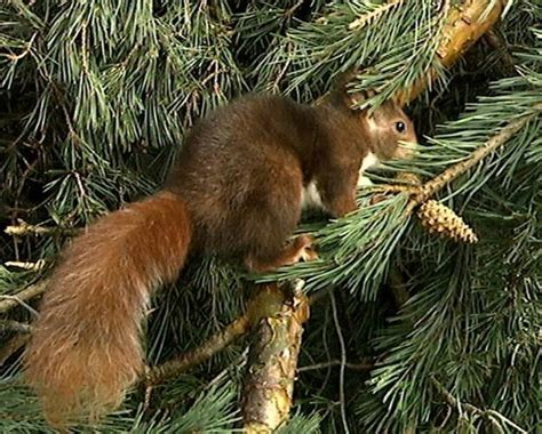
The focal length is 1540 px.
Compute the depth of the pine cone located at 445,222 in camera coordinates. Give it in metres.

Roughly 0.958 metres.

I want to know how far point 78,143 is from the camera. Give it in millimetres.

Roughly 1167 millimetres.

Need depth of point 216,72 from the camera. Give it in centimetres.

Roughly 118.9 centimetres.

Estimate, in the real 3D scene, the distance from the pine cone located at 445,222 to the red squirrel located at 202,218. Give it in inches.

Roughly 6.6 inches.

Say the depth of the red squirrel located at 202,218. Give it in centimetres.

Roughly 102.6 centimetres.

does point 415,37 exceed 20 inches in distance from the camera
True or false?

True.

